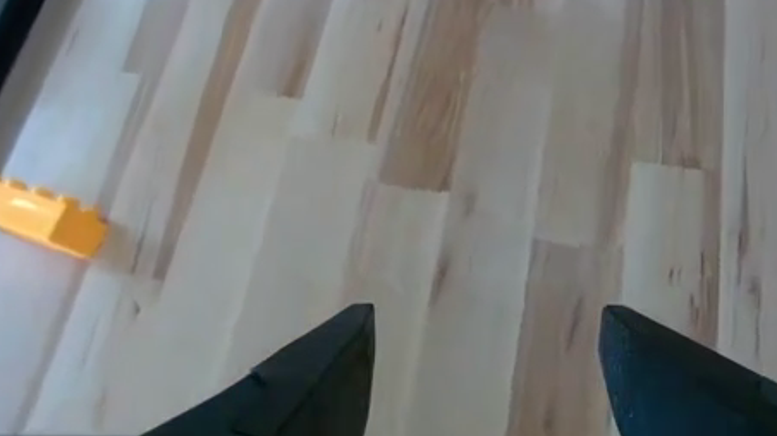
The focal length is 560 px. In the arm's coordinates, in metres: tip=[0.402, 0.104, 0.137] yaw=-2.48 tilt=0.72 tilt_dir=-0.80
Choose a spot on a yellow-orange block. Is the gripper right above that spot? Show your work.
Yellow-orange block: at (47, 217)
Where the gripper would land: (501, 399)
Gap right in the picture ≈ -0.212 m
Gap up in the picture ≈ 0.081 m
Picture right, in the arm's axes = (cos(yaw), sin(yaw)) = (cos(-2.48), sin(-2.48)) = (-0.789, -0.614)
Picture up, in the arm's axes = (-sin(yaw), cos(yaw)) = (0.614, -0.789)
Move = gap right × picture right + gap up × picture up = -0.212 × (-0.789, -0.614) + 0.081 × (0.614, -0.789) = (0.217, 0.066) m
Target = tip + move = (0.402, 0.104) + (0.217, 0.066) = (0.619, 0.170) m
Length of the move = √(0.217² + 0.066²) = 0.227 m
Lined up (within 0.02 m)? 0.227 ≥ 0.02, so no
